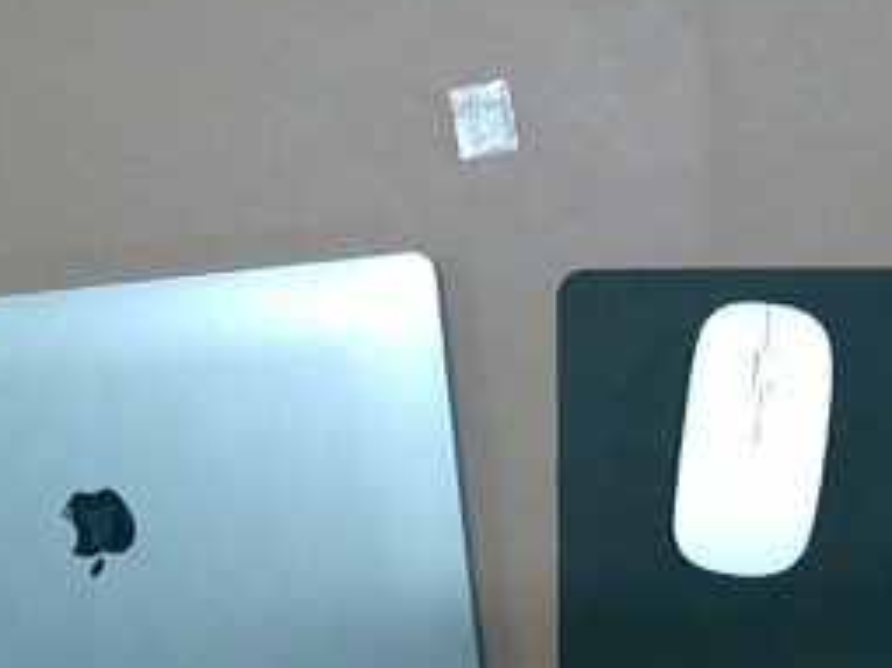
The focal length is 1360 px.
please estimate depth for the mouse
(Unit: centimetres) No need to be exact.
Answer:
56cm
Edge to edge, how wide is the mouse (centimetres)? No need to be exact.
Answer:
6cm
What size is the mouse along its longest edge (centimetres)? No need to be exact.
Answer:
11cm
